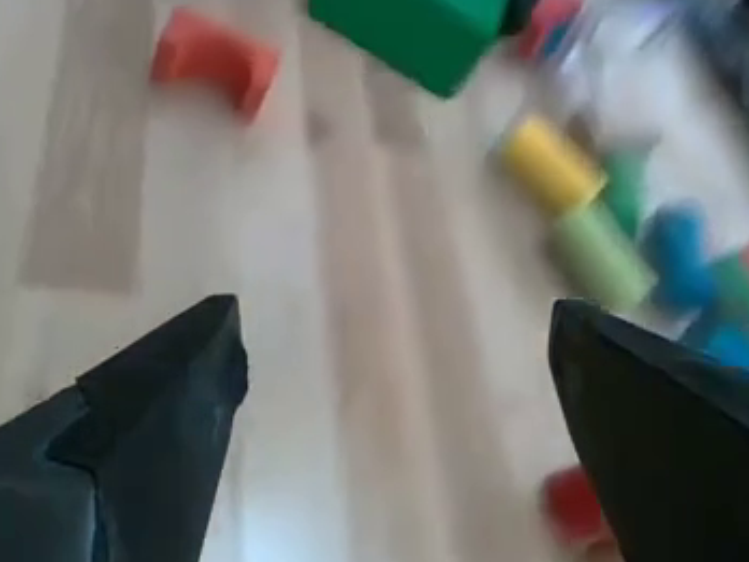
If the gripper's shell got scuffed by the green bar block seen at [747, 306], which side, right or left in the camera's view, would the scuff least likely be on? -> left
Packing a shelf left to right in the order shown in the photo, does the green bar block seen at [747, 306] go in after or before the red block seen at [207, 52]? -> after
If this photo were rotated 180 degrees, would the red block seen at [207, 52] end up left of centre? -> no
